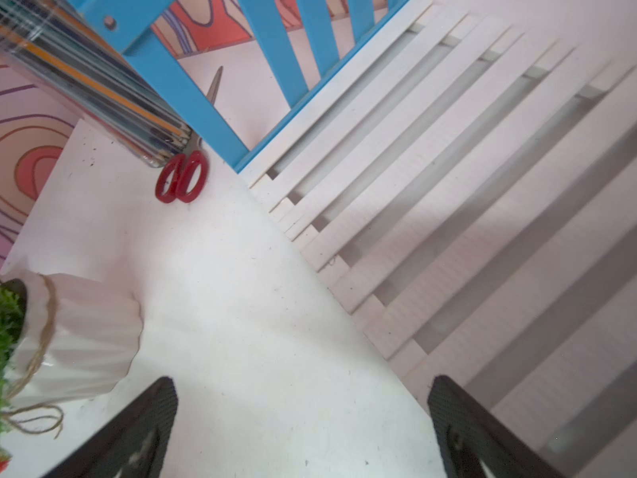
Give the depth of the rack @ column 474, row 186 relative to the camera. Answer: Roughly 0.167 meters.
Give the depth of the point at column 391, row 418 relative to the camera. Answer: Roughly 0.154 meters.
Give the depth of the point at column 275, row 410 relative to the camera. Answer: Roughly 0.175 meters.
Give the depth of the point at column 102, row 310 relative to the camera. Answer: Roughly 0.211 meters.
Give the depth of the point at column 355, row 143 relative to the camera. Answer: Roughly 0.212 meters.
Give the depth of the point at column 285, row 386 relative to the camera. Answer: Roughly 0.178 meters.
